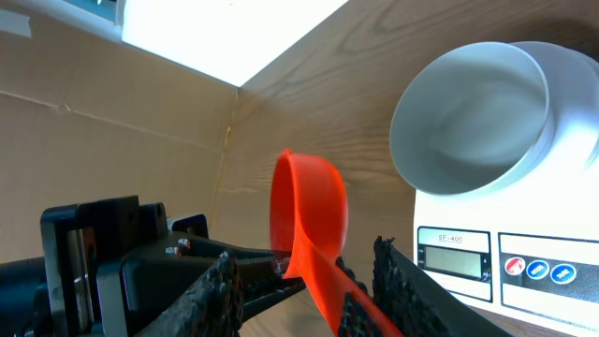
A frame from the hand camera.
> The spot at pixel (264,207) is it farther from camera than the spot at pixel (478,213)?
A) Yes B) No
A
